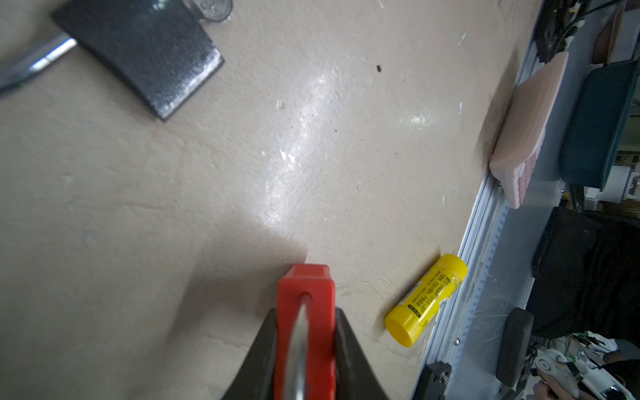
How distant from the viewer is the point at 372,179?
149mm

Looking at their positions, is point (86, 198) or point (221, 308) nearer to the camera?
point (86, 198)

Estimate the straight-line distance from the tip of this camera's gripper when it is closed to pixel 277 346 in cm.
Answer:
1.7

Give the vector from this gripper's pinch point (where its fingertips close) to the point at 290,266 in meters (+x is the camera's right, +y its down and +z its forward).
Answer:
(-0.009, -0.014, 0.027)

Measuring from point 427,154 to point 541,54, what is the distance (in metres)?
0.279

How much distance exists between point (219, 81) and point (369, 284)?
0.514ft

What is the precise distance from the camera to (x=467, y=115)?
21.3 cm

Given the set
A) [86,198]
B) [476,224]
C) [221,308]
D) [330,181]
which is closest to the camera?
[86,198]

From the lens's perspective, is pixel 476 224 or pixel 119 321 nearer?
pixel 119 321

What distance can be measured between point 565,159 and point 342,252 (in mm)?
633

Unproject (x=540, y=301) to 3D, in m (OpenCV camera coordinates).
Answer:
(0.641, 0.278, 0.617)

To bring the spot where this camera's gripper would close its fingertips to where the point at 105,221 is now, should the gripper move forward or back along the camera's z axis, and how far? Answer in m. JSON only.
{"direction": "back", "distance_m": 0.019}

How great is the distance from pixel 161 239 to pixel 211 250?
0.019 meters

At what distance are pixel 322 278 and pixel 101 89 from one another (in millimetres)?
92

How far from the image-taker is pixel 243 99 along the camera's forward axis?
93 mm

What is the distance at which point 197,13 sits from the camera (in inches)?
3.00

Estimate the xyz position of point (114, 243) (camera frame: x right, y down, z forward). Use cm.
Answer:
(-6.6, 1.6, 7.7)

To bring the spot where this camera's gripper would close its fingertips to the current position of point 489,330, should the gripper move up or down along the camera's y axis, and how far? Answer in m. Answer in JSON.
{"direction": "down", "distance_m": 0.184}

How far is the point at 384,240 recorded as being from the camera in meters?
0.170

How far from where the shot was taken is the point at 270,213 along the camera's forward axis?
0.109m

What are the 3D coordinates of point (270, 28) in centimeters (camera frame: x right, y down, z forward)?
(-1.5, -6.4, 9.3)

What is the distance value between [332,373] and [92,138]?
0.108 metres

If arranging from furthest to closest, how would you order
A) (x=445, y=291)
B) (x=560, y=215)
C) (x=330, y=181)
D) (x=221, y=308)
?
(x=560, y=215) > (x=445, y=291) > (x=330, y=181) > (x=221, y=308)

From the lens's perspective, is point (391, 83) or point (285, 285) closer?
point (285, 285)

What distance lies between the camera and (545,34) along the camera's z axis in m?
0.277

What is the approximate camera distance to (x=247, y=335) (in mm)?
114

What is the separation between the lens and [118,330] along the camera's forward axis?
3.25 inches
